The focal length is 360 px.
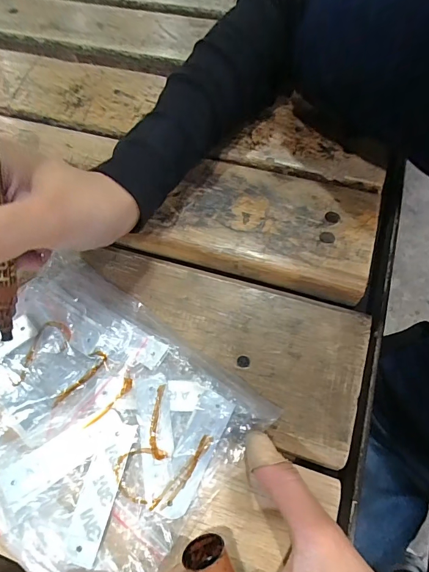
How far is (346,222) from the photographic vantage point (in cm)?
25.6

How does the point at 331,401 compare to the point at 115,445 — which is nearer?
the point at 115,445

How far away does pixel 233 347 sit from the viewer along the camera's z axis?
0.706 ft

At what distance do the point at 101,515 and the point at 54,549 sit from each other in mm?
25

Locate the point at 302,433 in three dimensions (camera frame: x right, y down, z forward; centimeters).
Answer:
(4.7, 8.0, 18.8)

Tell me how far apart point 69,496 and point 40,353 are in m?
0.082

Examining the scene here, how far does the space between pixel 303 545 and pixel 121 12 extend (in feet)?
1.705

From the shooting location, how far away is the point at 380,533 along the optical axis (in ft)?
1.359

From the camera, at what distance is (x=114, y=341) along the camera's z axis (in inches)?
8.35

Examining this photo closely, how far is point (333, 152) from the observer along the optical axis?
11.60 inches

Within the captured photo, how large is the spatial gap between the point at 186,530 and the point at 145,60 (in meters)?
0.399

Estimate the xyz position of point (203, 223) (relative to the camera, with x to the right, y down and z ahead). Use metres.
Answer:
(-0.008, -0.041, 0.255)

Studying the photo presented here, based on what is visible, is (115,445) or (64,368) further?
(64,368)

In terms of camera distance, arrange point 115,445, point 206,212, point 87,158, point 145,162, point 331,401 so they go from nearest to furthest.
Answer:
1. point 115,445
2. point 331,401
3. point 145,162
4. point 206,212
5. point 87,158

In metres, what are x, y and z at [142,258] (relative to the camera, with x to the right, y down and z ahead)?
(-0.050, -0.018, 0.251)

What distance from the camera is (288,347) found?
215 mm

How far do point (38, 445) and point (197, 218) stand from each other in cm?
17.2

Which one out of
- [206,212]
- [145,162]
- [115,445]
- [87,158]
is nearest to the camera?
[115,445]

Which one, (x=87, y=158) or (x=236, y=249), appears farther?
(x=87, y=158)

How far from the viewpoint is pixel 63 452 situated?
0.174 metres

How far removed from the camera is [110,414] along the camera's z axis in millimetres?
185

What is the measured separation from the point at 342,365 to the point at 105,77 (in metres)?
0.331

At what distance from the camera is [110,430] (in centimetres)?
17.9
